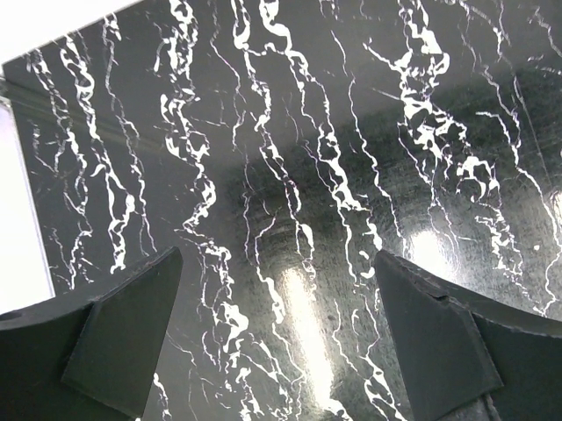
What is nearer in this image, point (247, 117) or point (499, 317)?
point (499, 317)

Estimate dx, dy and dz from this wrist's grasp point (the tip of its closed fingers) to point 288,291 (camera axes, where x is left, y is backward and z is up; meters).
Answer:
(-0.009, -0.234, -0.068)

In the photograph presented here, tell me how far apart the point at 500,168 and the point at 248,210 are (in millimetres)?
267

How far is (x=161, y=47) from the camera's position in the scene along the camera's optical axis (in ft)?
1.37

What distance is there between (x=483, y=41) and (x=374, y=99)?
0.395 feet

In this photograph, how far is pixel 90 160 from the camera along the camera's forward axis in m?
0.44

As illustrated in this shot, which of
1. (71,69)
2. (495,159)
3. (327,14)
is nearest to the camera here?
(495,159)

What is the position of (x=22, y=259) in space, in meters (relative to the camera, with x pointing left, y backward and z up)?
(0.351, -0.458, -0.061)

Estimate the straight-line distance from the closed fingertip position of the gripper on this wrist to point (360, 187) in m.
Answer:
0.24

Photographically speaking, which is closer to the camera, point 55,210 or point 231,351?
point 231,351

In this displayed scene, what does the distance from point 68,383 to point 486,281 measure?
371 mm

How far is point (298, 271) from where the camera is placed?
1.252 ft

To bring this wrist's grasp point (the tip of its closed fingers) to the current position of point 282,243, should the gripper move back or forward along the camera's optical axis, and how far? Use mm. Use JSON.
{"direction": "forward", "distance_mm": 236}

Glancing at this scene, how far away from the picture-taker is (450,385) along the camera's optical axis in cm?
8.7

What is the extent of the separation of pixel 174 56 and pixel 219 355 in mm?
364

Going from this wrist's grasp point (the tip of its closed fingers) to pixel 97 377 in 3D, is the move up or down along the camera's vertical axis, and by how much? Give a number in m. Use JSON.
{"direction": "down", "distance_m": 0.021}

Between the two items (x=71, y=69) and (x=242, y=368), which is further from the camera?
(x=71, y=69)

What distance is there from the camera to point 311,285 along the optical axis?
379mm

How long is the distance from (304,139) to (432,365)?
31.2 centimetres

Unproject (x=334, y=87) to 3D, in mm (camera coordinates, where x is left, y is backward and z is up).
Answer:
(-57, -375, 139)

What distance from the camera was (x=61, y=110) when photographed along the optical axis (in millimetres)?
447

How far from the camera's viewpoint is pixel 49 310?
0.08 m

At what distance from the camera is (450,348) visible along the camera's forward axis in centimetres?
8.6

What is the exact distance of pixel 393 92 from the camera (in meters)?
0.36

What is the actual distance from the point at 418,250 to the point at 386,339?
0.331 feet

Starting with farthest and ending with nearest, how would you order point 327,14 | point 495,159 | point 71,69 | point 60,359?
point 71,69 → point 327,14 → point 495,159 → point 60,359

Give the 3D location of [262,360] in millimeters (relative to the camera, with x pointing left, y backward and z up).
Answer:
(23, -389, -167)
